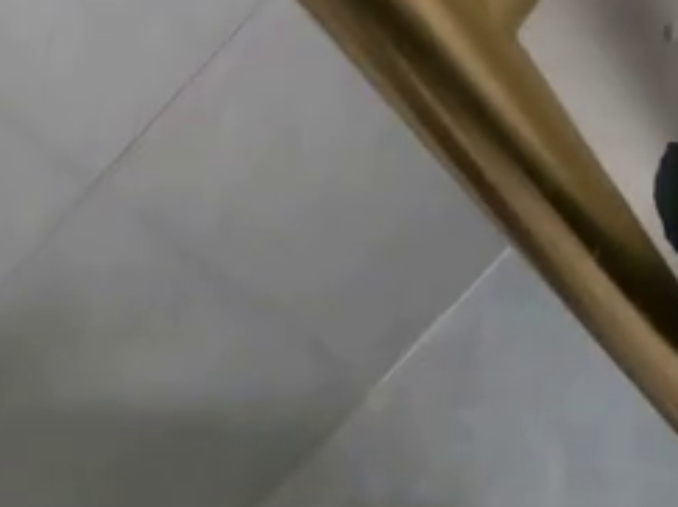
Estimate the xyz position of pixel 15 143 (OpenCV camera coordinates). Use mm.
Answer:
(-221, -75, 596)

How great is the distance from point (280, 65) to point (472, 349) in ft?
1.167

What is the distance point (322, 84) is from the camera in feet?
2.287

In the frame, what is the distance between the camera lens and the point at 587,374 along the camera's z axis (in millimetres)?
815

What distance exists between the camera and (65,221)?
649mm

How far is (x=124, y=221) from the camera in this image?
0.674 m

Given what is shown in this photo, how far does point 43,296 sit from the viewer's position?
673 millimetres

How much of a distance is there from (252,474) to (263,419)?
0.067 m

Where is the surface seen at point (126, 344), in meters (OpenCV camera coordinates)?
(-0.175, 0.074, 0.733)

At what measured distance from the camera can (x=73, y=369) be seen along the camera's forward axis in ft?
2.365

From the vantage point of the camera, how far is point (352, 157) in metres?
0.749

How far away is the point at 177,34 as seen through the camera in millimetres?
614

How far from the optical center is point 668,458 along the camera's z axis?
74.5cm

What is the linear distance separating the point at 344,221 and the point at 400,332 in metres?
0.152

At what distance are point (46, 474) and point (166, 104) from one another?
34.5 centimetres

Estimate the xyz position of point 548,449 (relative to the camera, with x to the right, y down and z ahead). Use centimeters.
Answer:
(17.3, 16.5, 79.8)

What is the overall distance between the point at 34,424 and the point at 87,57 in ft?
1.041

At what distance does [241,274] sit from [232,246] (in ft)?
0.101
